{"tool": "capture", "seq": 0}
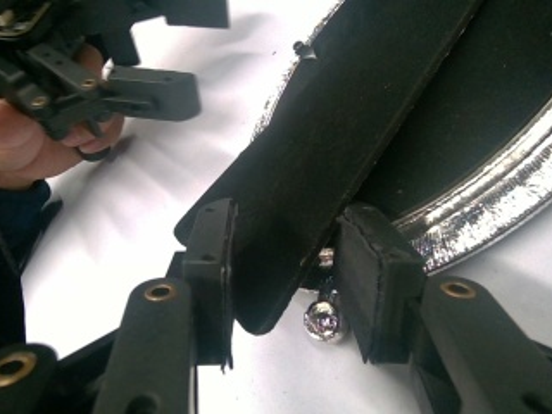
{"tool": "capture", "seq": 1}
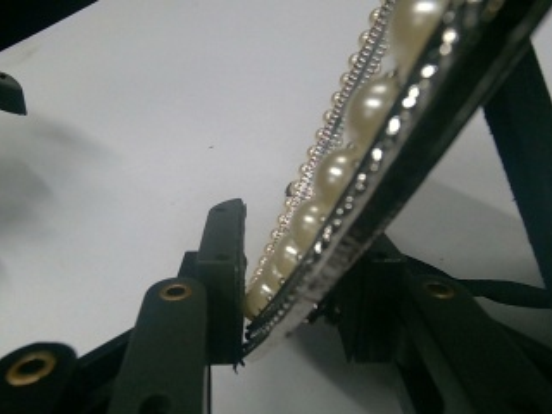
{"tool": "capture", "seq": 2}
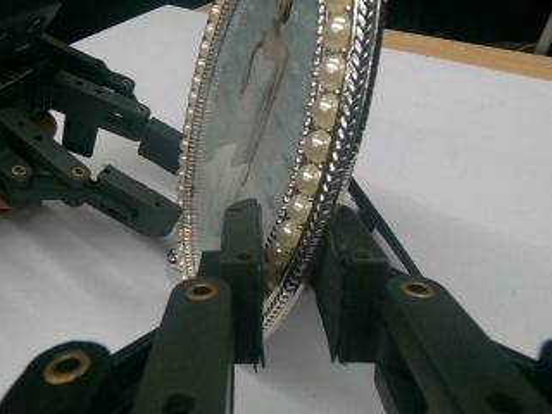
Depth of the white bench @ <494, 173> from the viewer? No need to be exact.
26cm
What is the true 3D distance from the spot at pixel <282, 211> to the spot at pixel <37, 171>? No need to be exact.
13cm
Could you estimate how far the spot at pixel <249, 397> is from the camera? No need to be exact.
16cm
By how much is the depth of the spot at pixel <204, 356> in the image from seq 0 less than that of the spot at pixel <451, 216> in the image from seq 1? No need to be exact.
9cm
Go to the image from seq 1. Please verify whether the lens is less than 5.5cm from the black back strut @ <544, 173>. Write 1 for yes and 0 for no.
0
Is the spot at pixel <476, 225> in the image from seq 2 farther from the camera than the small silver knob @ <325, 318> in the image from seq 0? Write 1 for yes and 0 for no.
1
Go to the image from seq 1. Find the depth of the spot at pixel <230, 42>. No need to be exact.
30cm
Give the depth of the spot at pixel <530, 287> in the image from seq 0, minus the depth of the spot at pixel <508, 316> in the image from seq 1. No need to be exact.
-5cm
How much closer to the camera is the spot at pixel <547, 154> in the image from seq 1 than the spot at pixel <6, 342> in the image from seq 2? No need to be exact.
9cm
